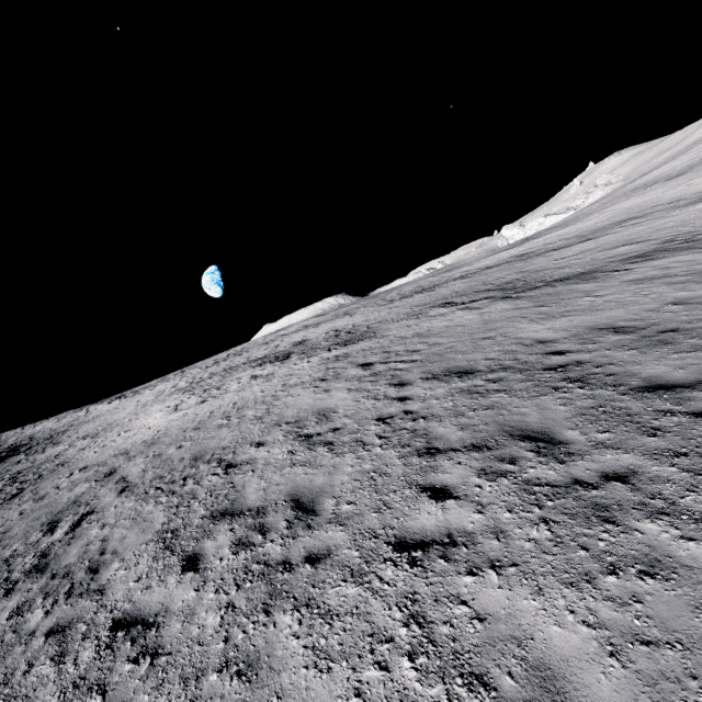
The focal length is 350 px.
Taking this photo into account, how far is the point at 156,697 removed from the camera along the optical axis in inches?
145

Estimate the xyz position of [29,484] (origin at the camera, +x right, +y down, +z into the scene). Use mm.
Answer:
(-15134, 6265, 16500)

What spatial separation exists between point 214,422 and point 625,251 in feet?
74.6

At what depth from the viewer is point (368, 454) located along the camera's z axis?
23.5 ft

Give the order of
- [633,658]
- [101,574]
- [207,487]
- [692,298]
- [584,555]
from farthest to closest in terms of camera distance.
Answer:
[692,298], [207,487], [101,574], [584,555], [633,658]

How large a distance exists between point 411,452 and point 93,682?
5269mm

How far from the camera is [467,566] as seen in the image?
13.0 ft

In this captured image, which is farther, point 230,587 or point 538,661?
point 230,587

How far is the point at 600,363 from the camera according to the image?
25.3 feet

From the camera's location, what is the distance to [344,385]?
40.6 feet

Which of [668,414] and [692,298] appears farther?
[692,298]

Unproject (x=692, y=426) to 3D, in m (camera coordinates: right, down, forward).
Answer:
(4.84, 1.06, 4.97)

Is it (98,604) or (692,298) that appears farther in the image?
(692,298)

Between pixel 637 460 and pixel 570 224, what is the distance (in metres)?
50.1

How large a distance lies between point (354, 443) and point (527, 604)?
187 inches

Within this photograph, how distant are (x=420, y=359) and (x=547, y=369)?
15.2 feet

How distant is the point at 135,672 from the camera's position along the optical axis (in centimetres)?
405

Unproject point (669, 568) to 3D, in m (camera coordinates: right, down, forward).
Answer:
(2.96, 2.03, 3.27)

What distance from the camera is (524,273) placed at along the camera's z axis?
77.0ft

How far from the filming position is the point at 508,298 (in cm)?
1755

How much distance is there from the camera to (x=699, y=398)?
550cm

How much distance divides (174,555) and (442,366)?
320 inches

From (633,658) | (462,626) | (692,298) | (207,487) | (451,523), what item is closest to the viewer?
(633,658)
